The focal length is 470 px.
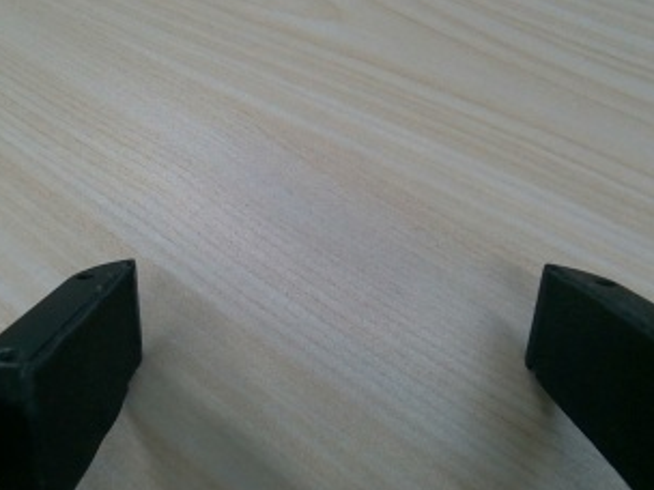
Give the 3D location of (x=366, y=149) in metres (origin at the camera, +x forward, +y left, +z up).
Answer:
(0.132, -0.011, 0.027)

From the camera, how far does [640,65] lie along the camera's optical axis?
0.505ft

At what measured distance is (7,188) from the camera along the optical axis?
11.8 centimetres

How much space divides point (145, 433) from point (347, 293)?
5.3 centimetres

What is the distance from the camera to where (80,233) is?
114 millimetres

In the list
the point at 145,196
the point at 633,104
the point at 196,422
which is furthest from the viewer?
the point at 633,104

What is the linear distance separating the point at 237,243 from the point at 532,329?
69mm

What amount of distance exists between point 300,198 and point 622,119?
97 millimetres

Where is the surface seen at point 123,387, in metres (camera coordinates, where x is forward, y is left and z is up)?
(0.091, 0.041, -0.029)

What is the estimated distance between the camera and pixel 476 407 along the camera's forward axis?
10.1 centimetres

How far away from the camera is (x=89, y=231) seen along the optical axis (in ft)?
0.37

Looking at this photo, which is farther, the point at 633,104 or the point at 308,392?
the point at 633,104

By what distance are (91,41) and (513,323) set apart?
0.494 ft

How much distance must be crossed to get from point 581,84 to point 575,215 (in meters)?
0.05

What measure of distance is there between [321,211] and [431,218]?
0.03 meters

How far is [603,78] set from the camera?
0.15m

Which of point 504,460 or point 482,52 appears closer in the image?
point 504,460

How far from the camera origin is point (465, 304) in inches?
4.40

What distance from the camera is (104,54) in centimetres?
14.4

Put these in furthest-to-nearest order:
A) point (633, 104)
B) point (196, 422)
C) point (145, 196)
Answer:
point (633, 104), point (145, 196), point (196, 422)

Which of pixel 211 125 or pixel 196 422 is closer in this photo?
pixel 196 422

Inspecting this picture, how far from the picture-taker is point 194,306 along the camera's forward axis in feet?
0.35

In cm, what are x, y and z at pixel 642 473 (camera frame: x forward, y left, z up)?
(6.6, -4.2, -3.1)
